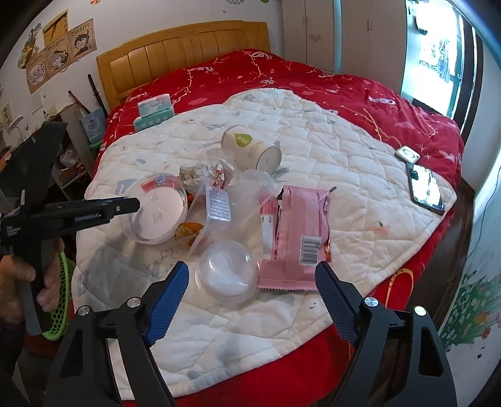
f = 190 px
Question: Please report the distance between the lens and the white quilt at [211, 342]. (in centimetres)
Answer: 14.4 centimetres

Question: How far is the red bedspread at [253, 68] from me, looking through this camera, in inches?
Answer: 48.8 inches

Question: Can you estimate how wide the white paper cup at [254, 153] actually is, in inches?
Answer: 2.3 inches

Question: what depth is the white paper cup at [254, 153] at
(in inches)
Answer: 10.5 inches

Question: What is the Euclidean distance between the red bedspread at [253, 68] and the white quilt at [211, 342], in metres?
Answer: 1.695 metres

